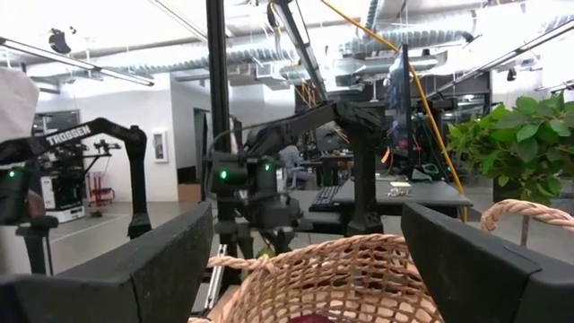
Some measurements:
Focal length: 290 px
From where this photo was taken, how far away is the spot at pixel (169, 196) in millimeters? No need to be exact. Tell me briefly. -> Around 5738 millimetres.
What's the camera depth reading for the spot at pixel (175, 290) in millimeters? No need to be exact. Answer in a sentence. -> The spot at pixel (175, 290) sits about 75 millimetres away.
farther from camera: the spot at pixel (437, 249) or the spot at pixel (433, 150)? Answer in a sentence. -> I think the spot at pixel (433, 150).
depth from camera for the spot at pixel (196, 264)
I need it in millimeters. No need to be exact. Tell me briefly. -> 88 millimetres, roughly.
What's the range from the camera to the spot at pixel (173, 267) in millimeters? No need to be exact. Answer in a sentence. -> I'd say 74 millimetres.
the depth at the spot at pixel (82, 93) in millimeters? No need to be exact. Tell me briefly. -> 5706 millimetres or so.
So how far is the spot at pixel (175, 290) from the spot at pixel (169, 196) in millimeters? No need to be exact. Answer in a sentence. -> It comes to 6126 millimetres.
